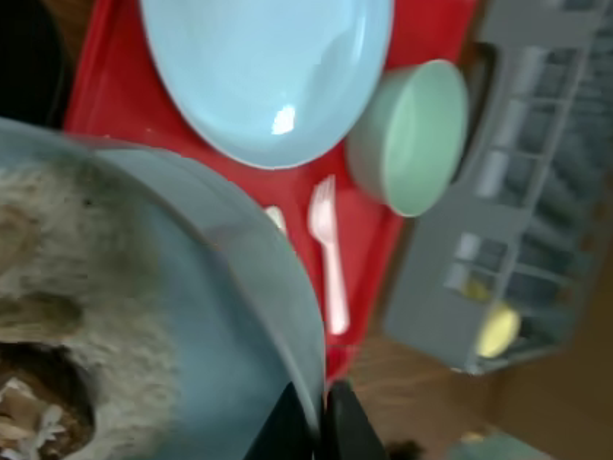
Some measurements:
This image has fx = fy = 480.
nearer of the point at (x=62, y=456) and the point at (x=542, y=111): point at (x=62, y=456)
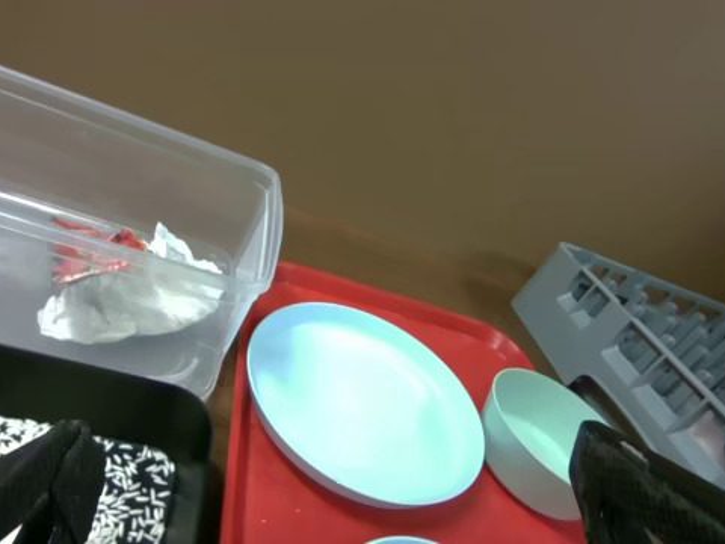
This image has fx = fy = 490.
nearer of the point at (x=201, y=464) and the point at (x=327, y=374): point at (x=201, y=464)
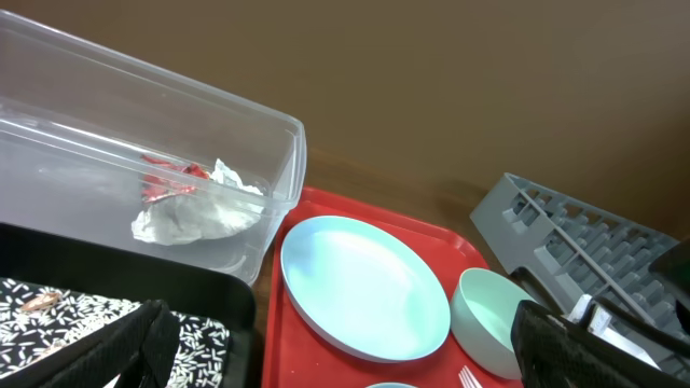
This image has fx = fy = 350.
nearer of the point at (x=449, y=81) and the point at (x=610, y=335): point at (x=610, y=335)
